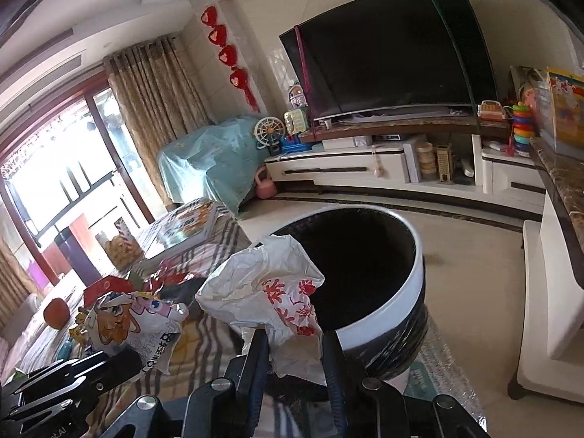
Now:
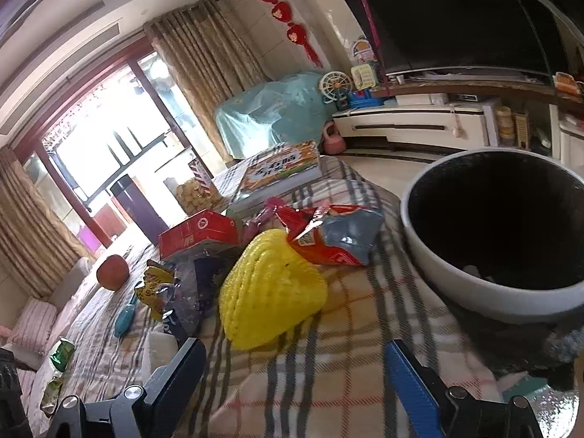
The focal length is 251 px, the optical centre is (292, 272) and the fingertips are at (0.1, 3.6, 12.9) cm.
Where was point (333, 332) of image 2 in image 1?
[175, 362]
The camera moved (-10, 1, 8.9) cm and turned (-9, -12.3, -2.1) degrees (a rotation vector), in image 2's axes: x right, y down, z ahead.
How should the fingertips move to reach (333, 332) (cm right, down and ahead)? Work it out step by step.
In image 1: (175, 362)
Lens distortion: too large to triangulate
Estimated depth ≈ 16.7 cm
Right of the camera = (x − centre x) × depth ÷ focal length = (333 − 292) × 16.7 ÷ 251 = 2.7 cm
Down from the camera = (y − centre y) × depth ÷ focal length = (332 − 272) × 16.7 ÷ 251 = 4.0 cm
Offset = (right, down, depth) − fingertips = (2.7, 4.0, 16.7) − (0.1, 3.6, 12.9) = (2.6, 0.4, 3.8) cm
Between the fingers? no
